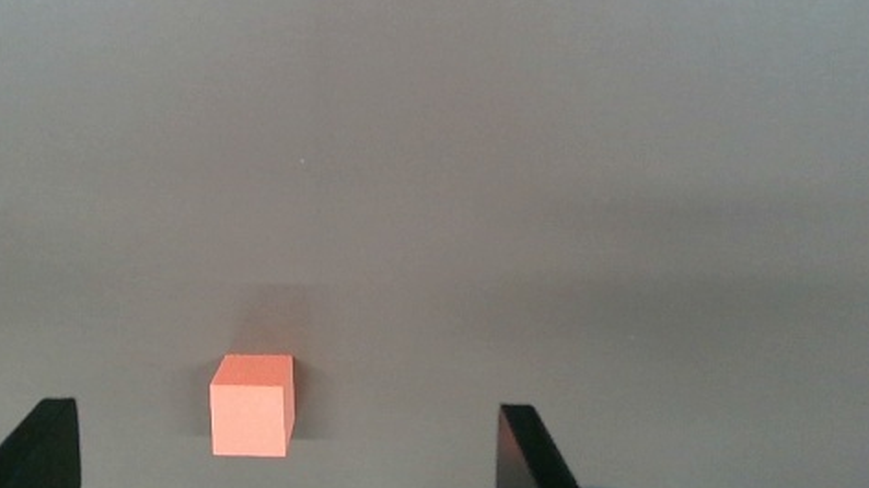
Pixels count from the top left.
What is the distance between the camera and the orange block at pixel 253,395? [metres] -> Relative to the camera, the orange block at pixel 253,395 sits at a depth of 0.580 metres.
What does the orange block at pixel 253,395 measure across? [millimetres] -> A gripper closing on the orange block at pixel 253,395 needs an opening of about 69 millimetres.
